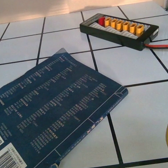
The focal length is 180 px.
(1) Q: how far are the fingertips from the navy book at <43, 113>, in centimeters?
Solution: 12.7
